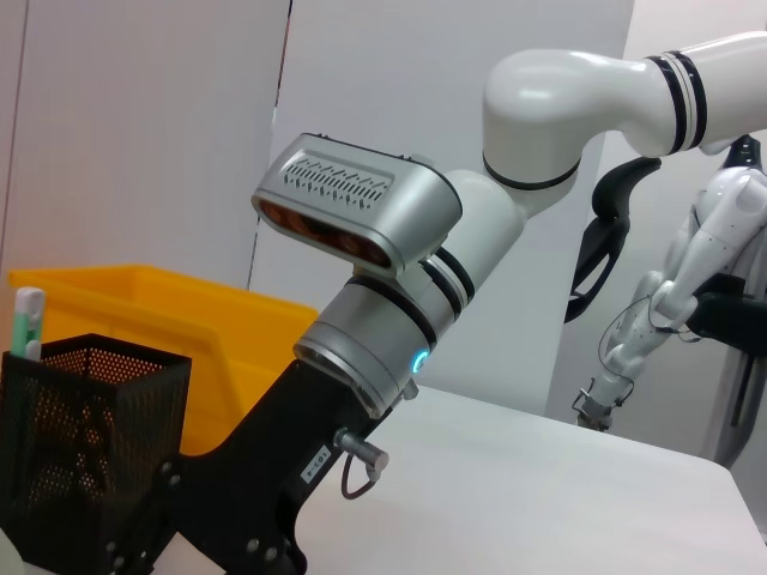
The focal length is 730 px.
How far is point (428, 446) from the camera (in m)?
0.666
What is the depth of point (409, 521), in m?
0.513
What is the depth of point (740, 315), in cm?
183.8
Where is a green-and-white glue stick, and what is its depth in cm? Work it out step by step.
Position in the image: (25, 318)
Edge pixels: (24, 357), (30, 288)
Apparent size = √((30 − 24)² + (357 − 288)²) = 69 px
Actual size ≈ 3.7 cm
Depth = focal length × actual size ÷ apparent size = 730 × 3.7 ÷ 69 = 39.1 cm
